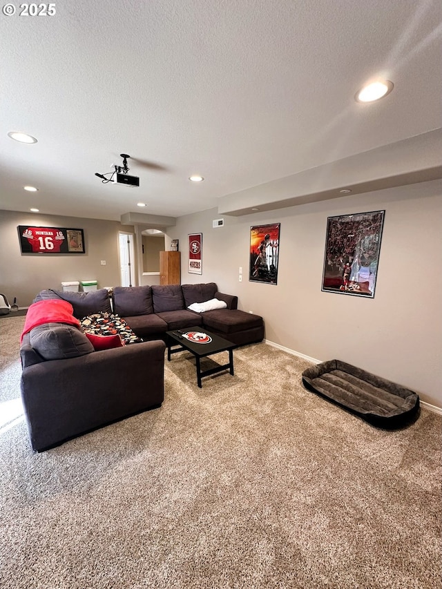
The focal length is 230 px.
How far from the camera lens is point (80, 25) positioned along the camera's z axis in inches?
39.8

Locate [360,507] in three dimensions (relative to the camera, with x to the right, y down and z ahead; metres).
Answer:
(0.83, 1.27, 1.39)

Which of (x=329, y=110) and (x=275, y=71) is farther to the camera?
(x=329, y=110)

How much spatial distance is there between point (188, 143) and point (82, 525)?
277 centimetres

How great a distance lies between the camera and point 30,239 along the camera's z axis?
5.73 metres

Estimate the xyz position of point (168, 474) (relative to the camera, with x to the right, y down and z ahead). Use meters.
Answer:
(-0.35, 1.22, 1.58)

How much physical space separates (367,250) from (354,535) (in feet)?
7.86

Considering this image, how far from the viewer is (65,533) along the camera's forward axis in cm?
123

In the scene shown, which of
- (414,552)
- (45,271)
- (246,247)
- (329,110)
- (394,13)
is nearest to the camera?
(394,13)

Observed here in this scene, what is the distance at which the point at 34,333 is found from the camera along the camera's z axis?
1.90 metres

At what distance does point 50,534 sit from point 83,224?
6.67m

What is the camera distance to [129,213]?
5.54 metres

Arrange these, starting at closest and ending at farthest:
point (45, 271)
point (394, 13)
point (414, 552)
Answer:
point (394, 13)
point (414, 552)
point (45, 271)

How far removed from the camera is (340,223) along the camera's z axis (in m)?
2.78

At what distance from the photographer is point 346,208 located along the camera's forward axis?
272 centimetres

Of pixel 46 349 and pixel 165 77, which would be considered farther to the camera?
pixel 46 349

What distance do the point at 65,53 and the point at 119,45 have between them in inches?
11.3

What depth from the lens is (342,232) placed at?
9.07ft

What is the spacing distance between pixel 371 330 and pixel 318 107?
87.8 inches

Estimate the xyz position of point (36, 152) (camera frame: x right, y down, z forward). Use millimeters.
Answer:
(-1834, -1406, 2312)

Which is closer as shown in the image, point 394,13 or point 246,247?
point 394,13

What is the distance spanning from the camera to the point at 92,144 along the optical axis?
2.13 meters

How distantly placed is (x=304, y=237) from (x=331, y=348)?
5.01 ft
